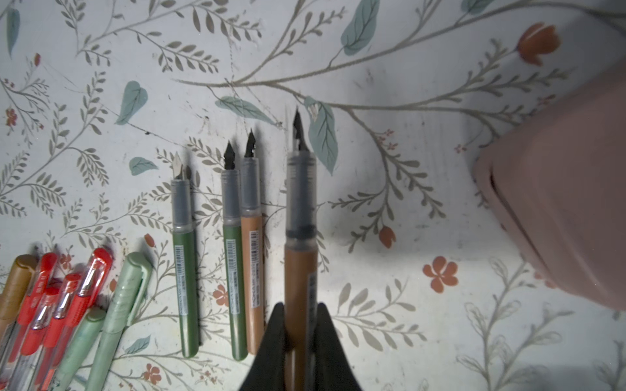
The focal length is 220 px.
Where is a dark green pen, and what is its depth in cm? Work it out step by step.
Location: (231, 209)
Edges: (228, 143), (238, 360)
Size in the image = sqrt((238 - 228)^2 + (360 - 143)^2) = 217 px
Actual size ≈ 12.2 cm
Depth = focal length * actual size / size in the image = 220 * 12.2 / 217 = 12.4 cm
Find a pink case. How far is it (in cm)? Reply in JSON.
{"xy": [551, 175], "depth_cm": 7.3}
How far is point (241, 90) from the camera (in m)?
0.13
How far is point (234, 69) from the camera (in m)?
0.13
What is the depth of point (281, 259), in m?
0.13
